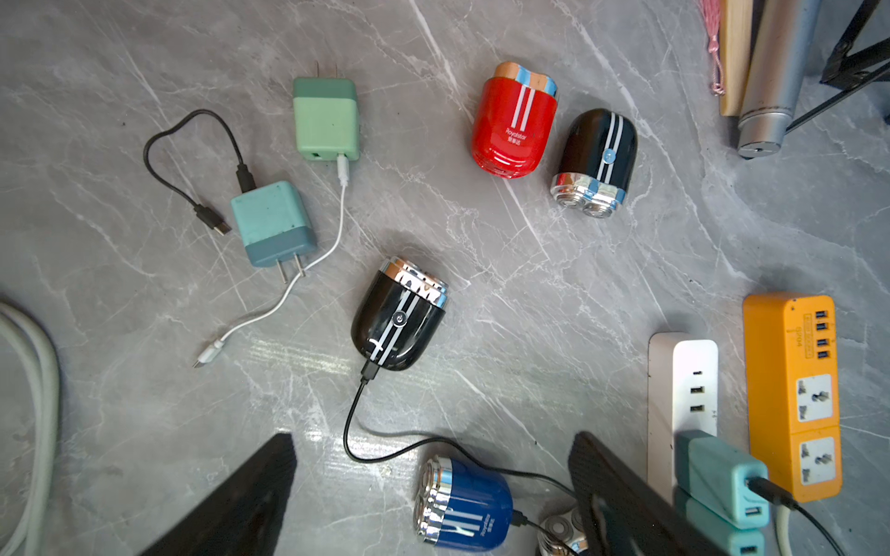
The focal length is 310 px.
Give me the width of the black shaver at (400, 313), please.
Just about 0.053m.

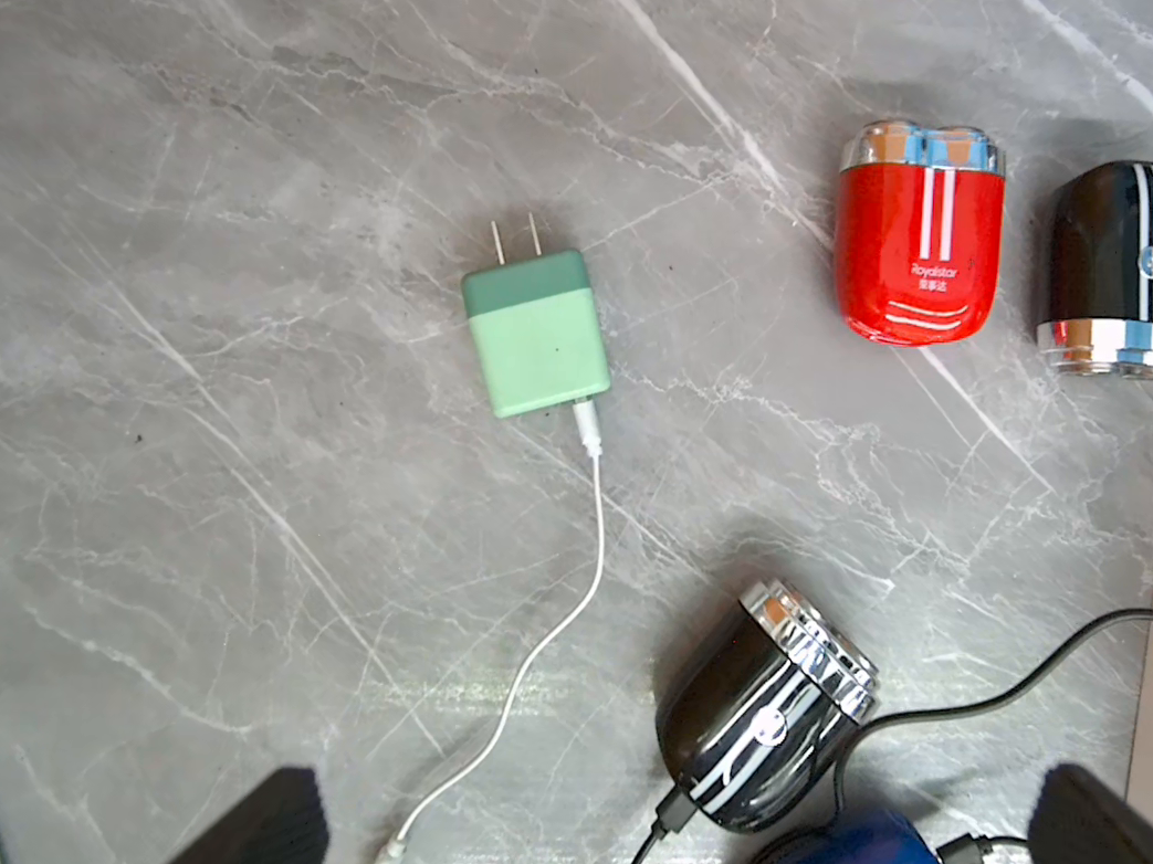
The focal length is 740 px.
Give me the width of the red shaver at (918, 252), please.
Just about 0.054m.

